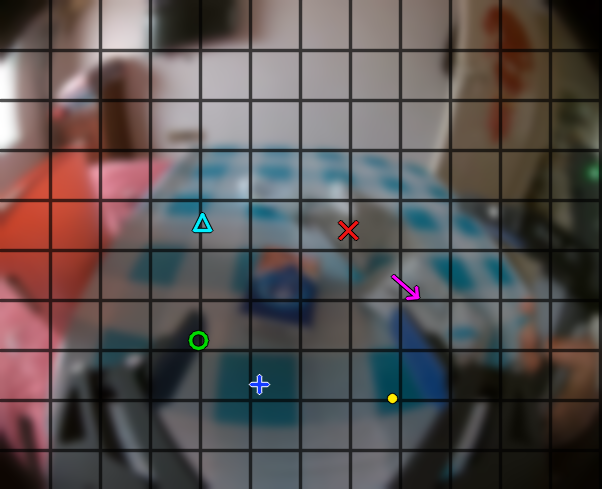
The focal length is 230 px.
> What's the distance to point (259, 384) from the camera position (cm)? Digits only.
13.9
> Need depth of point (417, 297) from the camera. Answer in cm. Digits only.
18.4
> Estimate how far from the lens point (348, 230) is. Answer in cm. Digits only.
23.2
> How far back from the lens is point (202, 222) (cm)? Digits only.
26.3
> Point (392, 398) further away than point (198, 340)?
Yes
